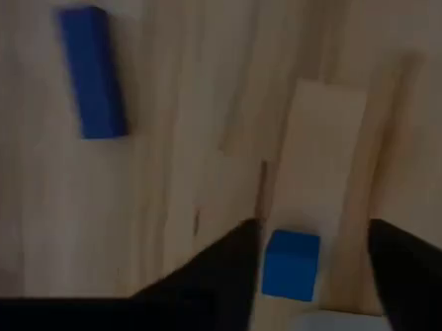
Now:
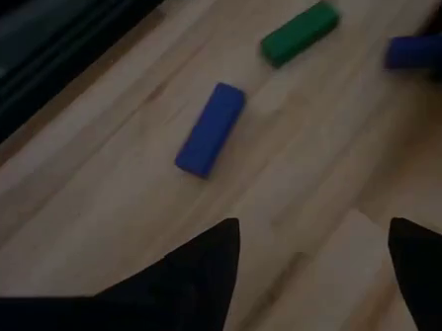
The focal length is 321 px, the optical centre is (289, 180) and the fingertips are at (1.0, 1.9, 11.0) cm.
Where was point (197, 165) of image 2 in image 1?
[105, 129]
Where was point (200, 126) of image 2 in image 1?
[80, 81]
